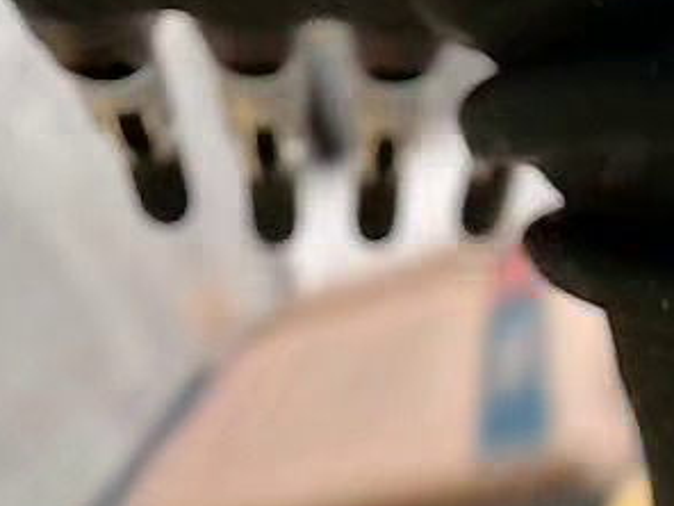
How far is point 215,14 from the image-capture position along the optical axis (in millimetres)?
98

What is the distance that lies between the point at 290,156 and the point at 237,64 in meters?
0.050

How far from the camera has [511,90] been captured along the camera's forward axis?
7.0cm

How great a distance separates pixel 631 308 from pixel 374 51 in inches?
2.83

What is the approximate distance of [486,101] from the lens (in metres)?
0.074

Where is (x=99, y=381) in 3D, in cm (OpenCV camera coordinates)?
(-30.1, 16.1, 84.2)

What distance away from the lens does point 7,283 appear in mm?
778

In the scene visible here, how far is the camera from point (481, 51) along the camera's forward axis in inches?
3.00

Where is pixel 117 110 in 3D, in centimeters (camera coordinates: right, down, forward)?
(-4.2, -2.7, 13.6)

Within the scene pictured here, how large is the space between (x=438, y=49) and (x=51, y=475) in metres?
0.747

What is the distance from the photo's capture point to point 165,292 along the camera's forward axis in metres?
1.029

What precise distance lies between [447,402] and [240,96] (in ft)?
1.848

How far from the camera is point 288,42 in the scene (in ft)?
0.392

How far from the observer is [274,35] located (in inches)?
4.32

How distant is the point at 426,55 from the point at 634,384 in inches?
2.69

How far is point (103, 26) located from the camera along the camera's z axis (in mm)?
100

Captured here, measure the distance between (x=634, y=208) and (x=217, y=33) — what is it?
0.215 ft

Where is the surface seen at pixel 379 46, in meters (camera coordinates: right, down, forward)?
(0.007, -0.032, 0.119)
